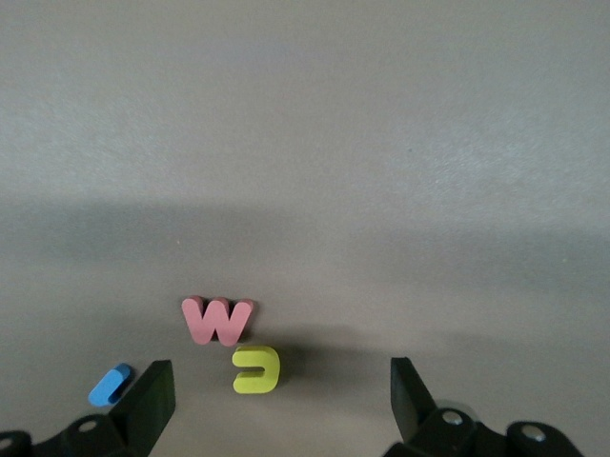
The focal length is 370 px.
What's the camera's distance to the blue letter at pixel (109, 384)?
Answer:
194mm
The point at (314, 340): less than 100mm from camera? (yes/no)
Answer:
no
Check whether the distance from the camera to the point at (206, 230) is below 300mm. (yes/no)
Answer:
yes
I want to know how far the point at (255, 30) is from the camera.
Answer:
186mm
